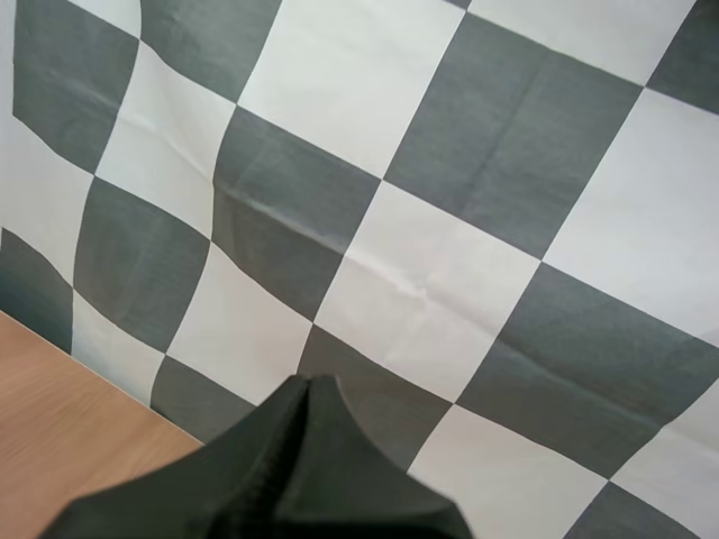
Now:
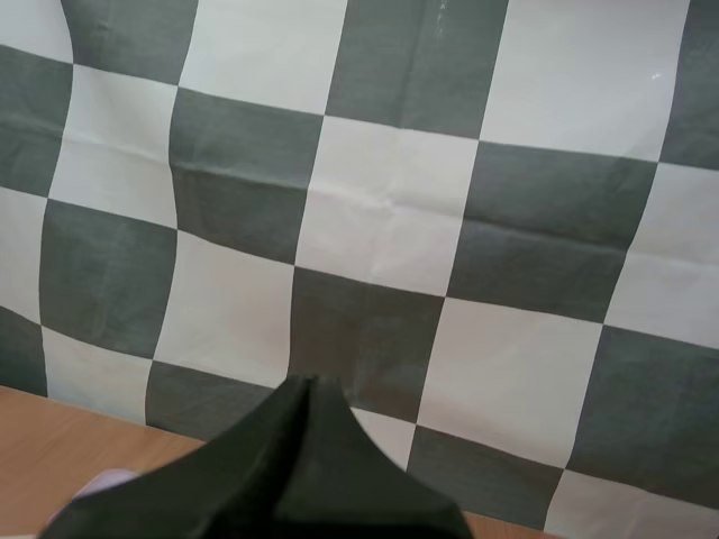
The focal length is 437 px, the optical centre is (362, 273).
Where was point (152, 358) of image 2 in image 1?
[165, 353]
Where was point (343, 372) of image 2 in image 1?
hidden
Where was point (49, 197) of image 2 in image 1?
[96, 174]
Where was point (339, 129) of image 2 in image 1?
[394, 200]
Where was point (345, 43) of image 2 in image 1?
[425, 107]
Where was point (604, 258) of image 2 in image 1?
[635, 425]
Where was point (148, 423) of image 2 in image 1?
[152, 407]
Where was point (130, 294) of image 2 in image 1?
[156, 289]
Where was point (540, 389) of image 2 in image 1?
[522, 512]
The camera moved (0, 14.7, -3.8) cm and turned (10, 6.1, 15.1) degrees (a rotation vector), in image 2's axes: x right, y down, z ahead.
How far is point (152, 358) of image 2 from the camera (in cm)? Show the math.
In image 1: (165, 353)
Lens distortion: small
Corrected for the turn = (165, 353) rotated by (-10, -6.1, -15.1) degrees = (134, 504)
Disparity in y = 504 − 358 = 146 px
Pixels from centre = 504 − 273 = 231 px
Depth = (focal length × move down − pixels from centre × move ahead) / disparity = (437 × 14.7 − 231 × (-3.8)) / 146 = (6423.9 − (-877.8)) / 146 = 7301.7 / 146 = 50.0 cm
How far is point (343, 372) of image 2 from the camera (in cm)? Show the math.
In image 1: hidden, so can't triangulate
Estimated depth ≈ 47.6 cm
